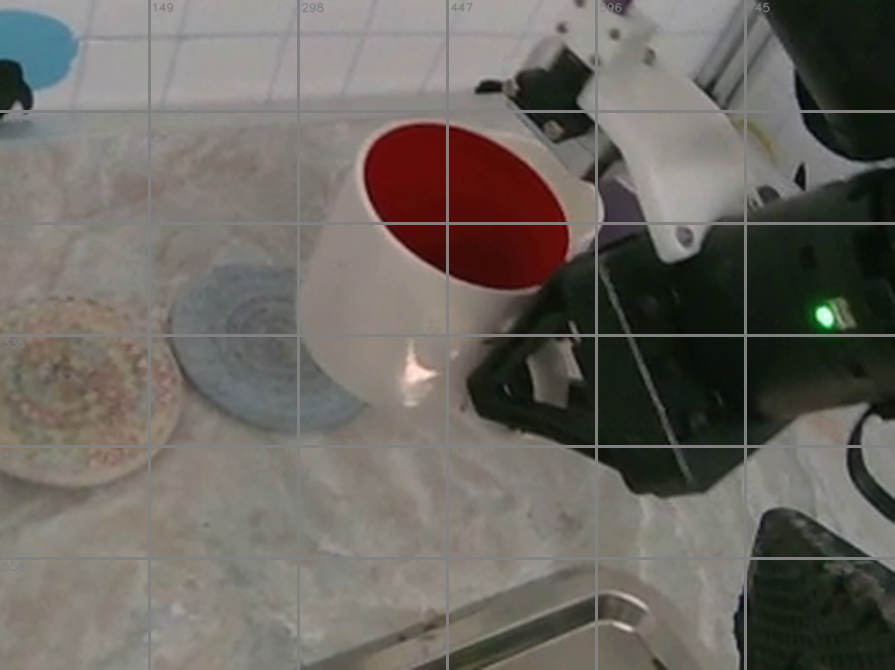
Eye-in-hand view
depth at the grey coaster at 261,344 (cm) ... 50.3
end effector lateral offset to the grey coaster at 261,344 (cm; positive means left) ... 3.3
